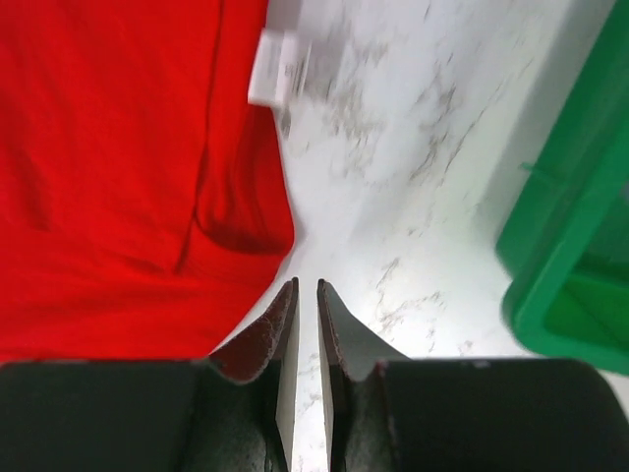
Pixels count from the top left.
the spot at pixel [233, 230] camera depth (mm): 196
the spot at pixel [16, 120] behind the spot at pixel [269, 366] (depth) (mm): 100
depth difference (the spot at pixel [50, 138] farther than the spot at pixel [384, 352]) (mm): 100
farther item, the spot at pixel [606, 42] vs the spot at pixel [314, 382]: spot at pixel [314, 382]
